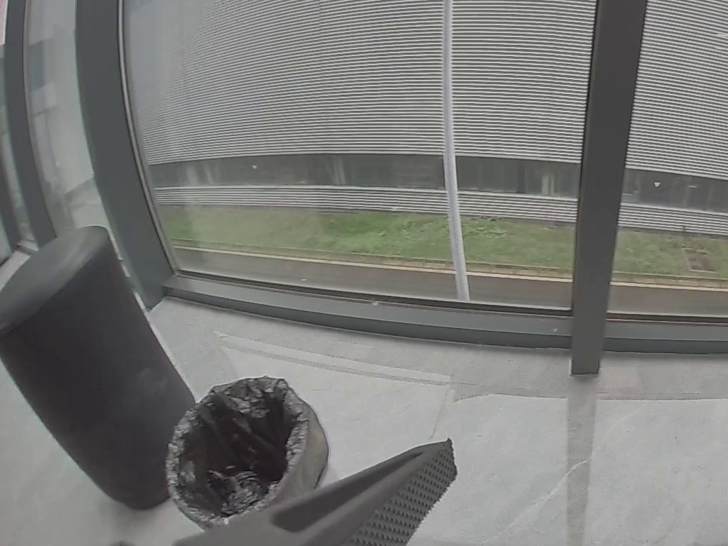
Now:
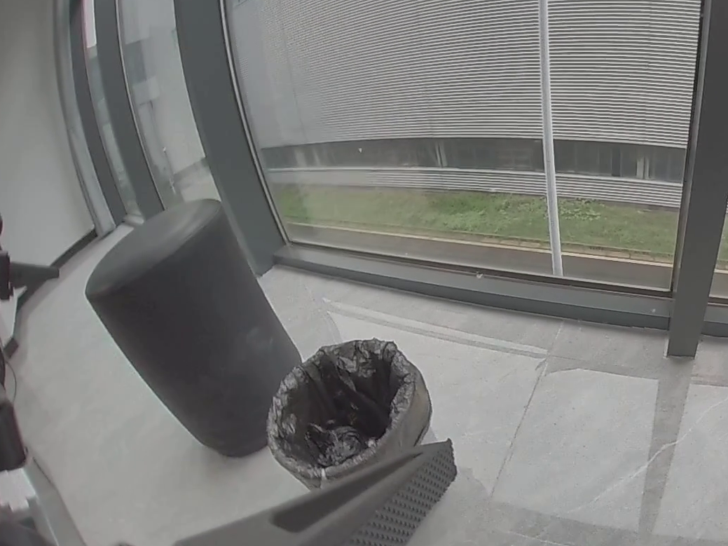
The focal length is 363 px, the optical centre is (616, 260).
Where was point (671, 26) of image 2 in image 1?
[573, 44]
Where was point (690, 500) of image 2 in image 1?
[607, 516]
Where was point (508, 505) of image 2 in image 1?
[422, 539]
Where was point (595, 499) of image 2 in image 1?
[511, 525]
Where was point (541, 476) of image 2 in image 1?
[454, 507]
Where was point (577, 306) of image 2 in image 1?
[480, 328]
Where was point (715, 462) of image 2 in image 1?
[628, 477]
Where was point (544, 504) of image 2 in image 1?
[459, 535]
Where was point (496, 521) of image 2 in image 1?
out of view
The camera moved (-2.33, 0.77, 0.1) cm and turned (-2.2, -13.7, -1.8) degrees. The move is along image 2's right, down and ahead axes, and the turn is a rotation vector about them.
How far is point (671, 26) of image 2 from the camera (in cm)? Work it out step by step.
Same point in image 1: (573, 44)
Lens distortion: too large to triangulate
Estimated depth ≈ 58.3 cm
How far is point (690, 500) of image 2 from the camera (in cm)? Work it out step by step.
Same point in image 1: (607, 516)
Lens distortion: too large to triangulate
Estimated depth ≈ 53.1 cm
